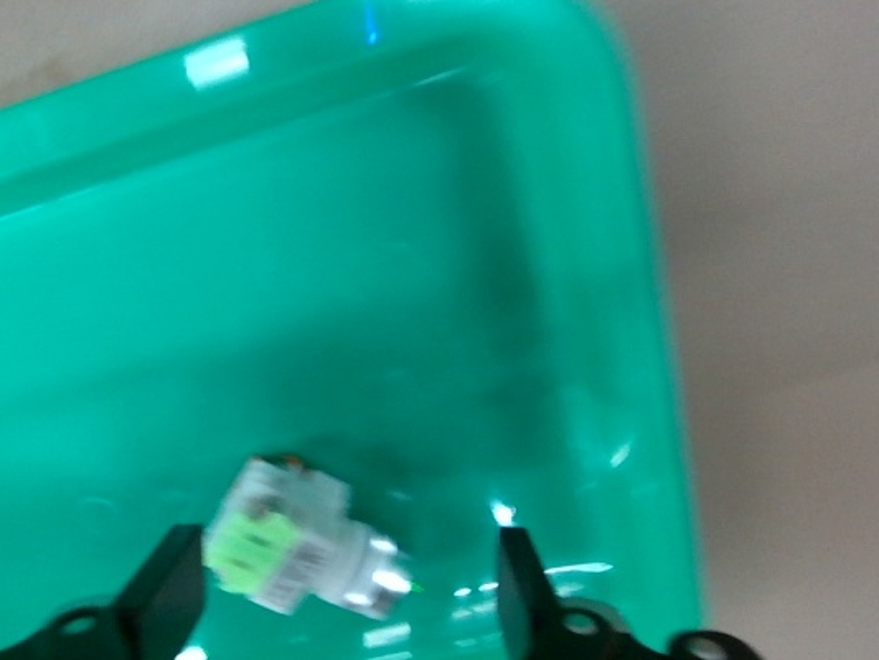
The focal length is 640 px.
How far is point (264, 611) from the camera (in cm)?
26.4
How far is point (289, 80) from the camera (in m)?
0.159
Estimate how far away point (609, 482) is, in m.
0.218
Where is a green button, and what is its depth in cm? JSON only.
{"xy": [296, 538], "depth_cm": 20.6}
